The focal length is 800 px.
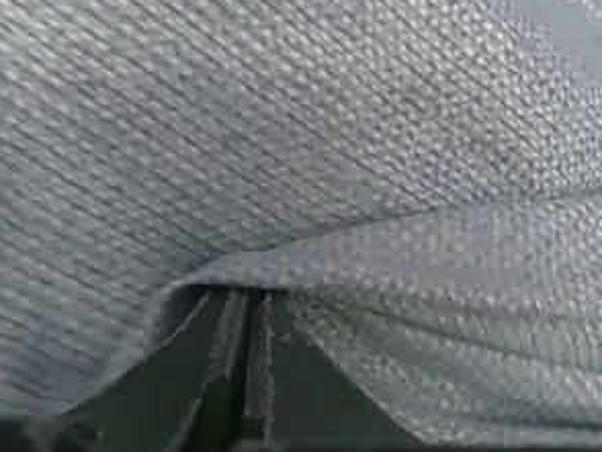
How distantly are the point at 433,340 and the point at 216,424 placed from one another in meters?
0.07

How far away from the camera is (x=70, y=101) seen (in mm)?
127

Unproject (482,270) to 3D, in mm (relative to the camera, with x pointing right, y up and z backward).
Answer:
(32, -8, -141)

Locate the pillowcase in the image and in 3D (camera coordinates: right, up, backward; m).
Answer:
(252, 1), at (-0.008, 0.038, -0.132)

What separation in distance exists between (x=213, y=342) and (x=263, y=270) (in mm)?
28

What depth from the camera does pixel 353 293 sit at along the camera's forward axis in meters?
0.14

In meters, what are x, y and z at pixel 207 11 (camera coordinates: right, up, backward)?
(-0.015, 0.035, -0.131)

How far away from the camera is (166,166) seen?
0.13 m

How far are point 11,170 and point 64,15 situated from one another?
0.03m

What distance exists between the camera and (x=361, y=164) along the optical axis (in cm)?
14.2

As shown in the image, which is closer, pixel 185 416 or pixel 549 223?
pixel 185 416

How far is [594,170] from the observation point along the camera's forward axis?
158mm

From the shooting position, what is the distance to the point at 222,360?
0.327 feet

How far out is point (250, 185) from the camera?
138 millimetres

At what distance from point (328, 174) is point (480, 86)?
0.03 m

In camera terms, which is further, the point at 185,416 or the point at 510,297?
the point at 510,297

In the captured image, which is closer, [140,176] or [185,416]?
[185,416]

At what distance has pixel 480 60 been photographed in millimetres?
146
